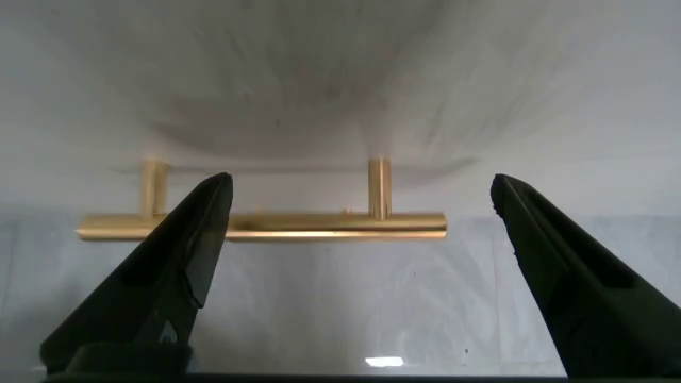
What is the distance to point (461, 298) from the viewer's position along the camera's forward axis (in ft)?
1.570

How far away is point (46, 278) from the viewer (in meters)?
0.494

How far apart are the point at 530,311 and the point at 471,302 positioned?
3.39 inches

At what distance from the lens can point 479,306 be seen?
1.579ft

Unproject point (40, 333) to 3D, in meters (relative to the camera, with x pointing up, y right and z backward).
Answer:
(-0.200, -0.411, -0.480)

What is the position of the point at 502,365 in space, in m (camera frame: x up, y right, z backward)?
(-0.246, 0.229, -0.484)

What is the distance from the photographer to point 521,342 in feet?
1.580

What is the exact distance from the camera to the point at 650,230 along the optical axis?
0.497m

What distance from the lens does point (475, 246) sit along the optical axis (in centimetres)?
48.6

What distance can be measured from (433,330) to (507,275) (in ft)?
0.423

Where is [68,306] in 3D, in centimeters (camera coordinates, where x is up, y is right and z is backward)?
(-16.5, -37.8, -48.6)

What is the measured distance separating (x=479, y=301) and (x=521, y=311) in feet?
0.204

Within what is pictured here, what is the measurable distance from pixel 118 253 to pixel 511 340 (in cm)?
56.5

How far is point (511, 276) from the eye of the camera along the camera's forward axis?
486mm

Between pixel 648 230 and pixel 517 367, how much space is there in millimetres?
272

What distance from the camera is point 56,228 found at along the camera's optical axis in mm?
504

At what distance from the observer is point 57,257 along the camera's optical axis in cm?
49.8

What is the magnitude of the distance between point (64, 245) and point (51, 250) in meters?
0.019
